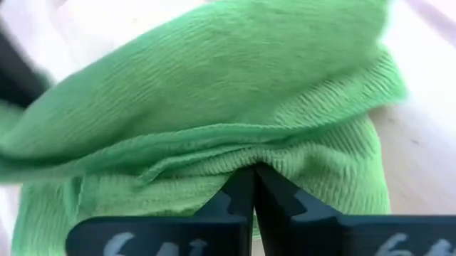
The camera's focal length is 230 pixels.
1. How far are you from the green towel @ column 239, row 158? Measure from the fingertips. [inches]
0.6 in
